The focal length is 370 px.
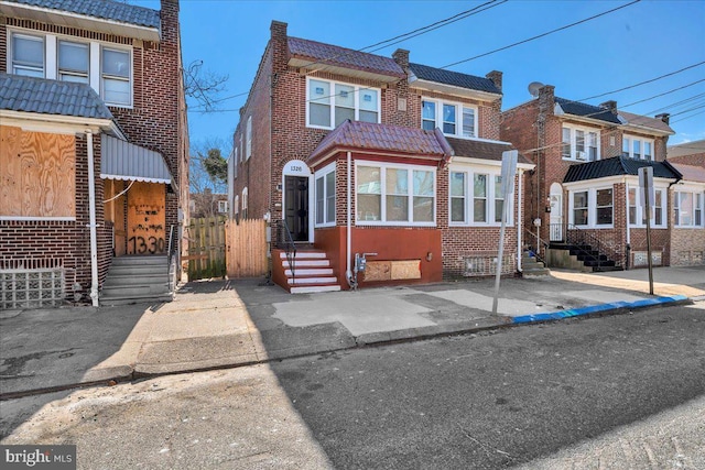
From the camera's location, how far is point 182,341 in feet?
18.2

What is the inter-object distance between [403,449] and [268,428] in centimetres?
119

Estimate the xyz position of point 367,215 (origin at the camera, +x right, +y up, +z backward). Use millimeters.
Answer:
(422, 563, -10500)

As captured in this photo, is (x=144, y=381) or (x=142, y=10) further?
(x=142, y=10)

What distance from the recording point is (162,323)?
6.57 metres

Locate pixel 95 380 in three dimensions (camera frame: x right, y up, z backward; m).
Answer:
(-3.00, -1.70, -4.32)

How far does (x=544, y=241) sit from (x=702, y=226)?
8.25 metres

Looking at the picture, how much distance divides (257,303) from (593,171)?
16.7 metres

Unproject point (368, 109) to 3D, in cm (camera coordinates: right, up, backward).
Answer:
(59, 465, -1370)

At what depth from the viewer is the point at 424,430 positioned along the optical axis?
317cm

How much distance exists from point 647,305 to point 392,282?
594 cm

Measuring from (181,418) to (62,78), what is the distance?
1074 cm

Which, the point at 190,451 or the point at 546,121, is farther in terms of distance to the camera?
the point at 546,121

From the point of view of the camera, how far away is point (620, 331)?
20.6 feet

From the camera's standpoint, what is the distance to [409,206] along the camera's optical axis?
35.8ft

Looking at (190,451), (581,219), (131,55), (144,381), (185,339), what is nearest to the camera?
(190,451)

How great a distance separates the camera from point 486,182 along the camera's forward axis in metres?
12.8

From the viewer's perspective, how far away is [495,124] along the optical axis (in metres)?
15.9

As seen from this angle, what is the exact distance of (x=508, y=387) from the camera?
4008 millimetres

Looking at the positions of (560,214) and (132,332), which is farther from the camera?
(560,214)

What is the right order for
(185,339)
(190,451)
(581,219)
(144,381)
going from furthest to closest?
(581,219) > (185,339) > (144,381) > (190,451)

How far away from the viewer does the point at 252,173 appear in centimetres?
1597

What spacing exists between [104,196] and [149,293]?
2.78 m
